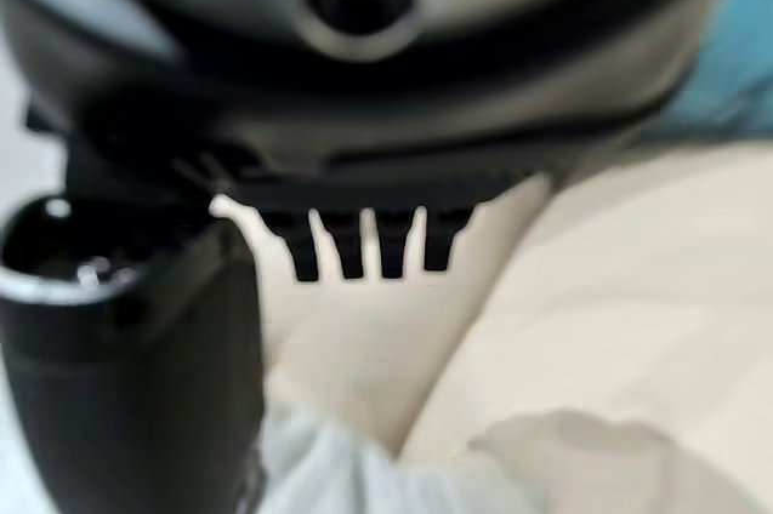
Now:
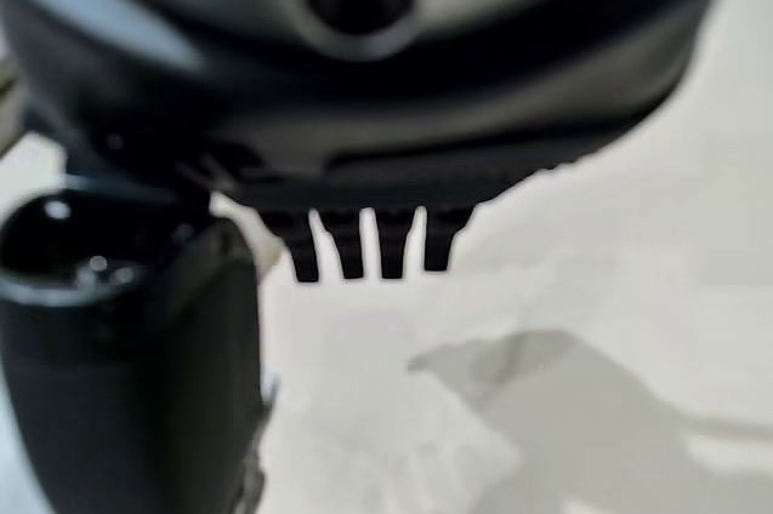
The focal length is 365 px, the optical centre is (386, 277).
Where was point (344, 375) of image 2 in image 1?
[598, 488]
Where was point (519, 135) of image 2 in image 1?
on the gripper
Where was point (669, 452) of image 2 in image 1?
out of view
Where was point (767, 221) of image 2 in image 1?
out of view
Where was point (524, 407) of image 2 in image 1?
out of view
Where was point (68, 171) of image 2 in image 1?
on the gripper
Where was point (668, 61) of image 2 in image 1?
on the gripper
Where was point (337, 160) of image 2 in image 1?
on the gripper
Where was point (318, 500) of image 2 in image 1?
out of view
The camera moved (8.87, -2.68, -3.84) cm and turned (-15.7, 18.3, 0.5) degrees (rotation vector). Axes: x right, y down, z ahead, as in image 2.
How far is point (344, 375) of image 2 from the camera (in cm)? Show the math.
In image 1: (598, 488)
Lens distortion: small
Without the rotation = (598, 488) rotated by (15.7, -18.3, -0.5) degrees = (451, 354)
Parallax in x = 451 - 344 = 107 px
Pixels from centre = 451 - 386 = 65 px
Depth = (focal length · move right - pixels from centre · move ahead) / parallax = (365 · 8.87 - 65 · (-3.84)) / 107 = (3237.55 - (-249.6)) / 107 = 3487.15 / 107 = 32.6 cm
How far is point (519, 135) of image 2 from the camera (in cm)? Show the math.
In image 1: it moves with the camera, so can't triangulate
Depth ≈ 6.2 cm
